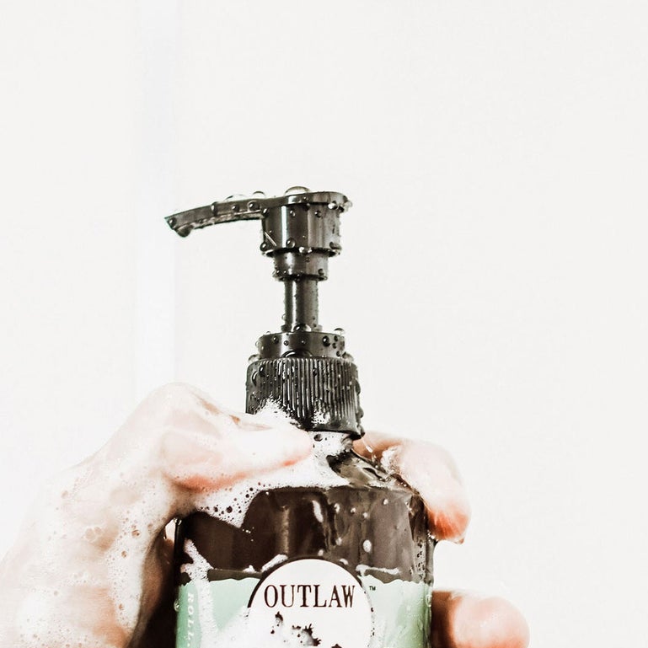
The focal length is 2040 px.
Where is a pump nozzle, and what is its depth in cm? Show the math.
Position in the image: (299, 341)
Edges: (271, 200), (322, 430)
Size in the image = sqrt((322 - 271)^2 + (430 - 200)^2) = 236 px
True size: about 5.3 cm
Distance = focal length * true size / size in the image = 2040 * 5.3 / 236 = 45.8 cm
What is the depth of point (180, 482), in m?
0.464
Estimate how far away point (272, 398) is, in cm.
46.1
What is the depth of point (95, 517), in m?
0.476
